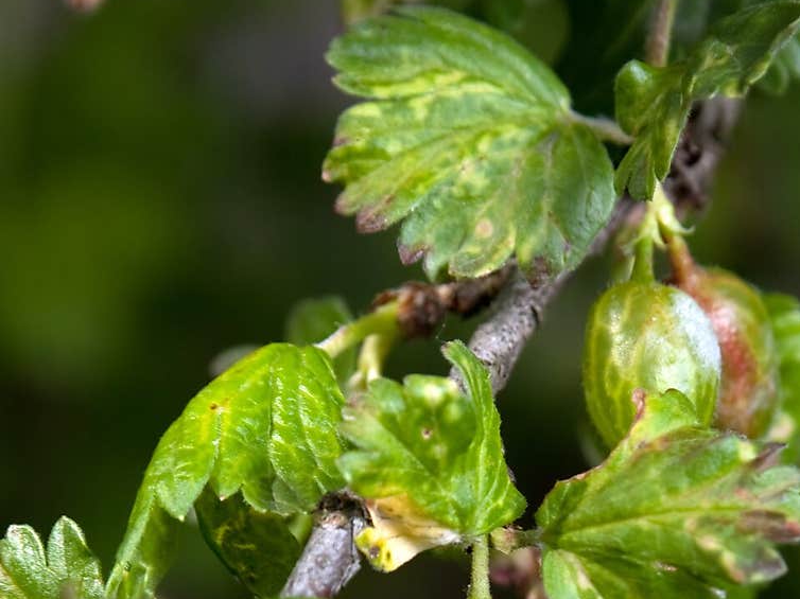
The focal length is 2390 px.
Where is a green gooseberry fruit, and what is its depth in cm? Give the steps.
Position in the image: (736, 345)
Edges: (684, 249), (765, 434)
Apparent size = √((765 - 684)² + (434 - 249)²) = 202 px
Actual size ≈ 1.8 cm
Depth = focal length × actual size / apparent size = 2390 × 1.8 / 202 = 21.3 cm
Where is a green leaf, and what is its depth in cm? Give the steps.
Position in the image: (465, 146)
Edges: (338, 39), (584, 250)
Apparent size = √((584 - 338)² + (250 - 39)²) = 324 px
Actual size ≈ 2.9 cm
Depth = focal length × actual size / apparent size = 2390 × 2.9 / 324 = 21.4 cm
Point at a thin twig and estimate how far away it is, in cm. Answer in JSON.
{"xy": [502, 362], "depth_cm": 20.0}
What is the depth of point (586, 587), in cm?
19.3
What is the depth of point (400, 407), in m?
0.19
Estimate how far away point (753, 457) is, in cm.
18.9
